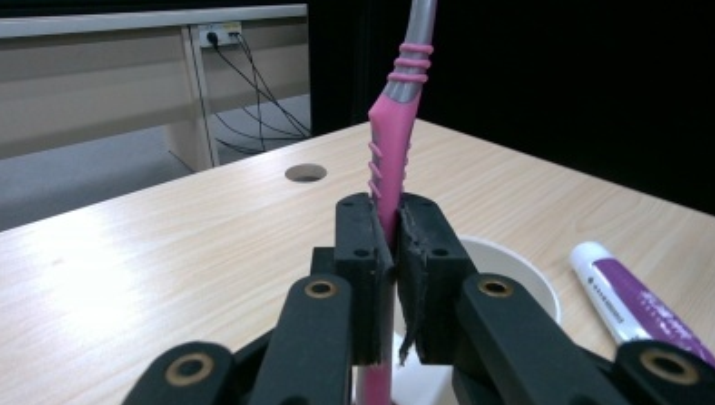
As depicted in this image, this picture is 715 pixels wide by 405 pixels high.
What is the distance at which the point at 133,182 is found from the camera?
173.9 centimetres

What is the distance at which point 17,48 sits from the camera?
43.36 inches

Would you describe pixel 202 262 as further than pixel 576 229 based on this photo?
No

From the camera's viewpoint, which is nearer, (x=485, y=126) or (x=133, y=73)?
(x=485, y=126)

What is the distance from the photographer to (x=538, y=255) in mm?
346

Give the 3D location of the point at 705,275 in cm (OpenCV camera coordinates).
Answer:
(28.9, 6.0, 33.1)

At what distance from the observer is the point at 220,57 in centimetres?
151.8

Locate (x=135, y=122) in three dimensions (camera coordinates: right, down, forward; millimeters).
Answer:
(-814, -293, 1412)

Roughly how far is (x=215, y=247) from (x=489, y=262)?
24.6 cm

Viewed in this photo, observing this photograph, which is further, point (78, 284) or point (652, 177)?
point (652, 177)

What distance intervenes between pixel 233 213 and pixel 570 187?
37.6cm

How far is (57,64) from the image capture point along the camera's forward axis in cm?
117.9

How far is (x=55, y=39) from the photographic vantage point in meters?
1.15

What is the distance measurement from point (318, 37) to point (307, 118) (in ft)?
1.93

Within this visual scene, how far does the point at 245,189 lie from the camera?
1.447ft

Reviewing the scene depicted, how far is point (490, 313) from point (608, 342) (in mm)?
259

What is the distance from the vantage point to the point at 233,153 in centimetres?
189.2
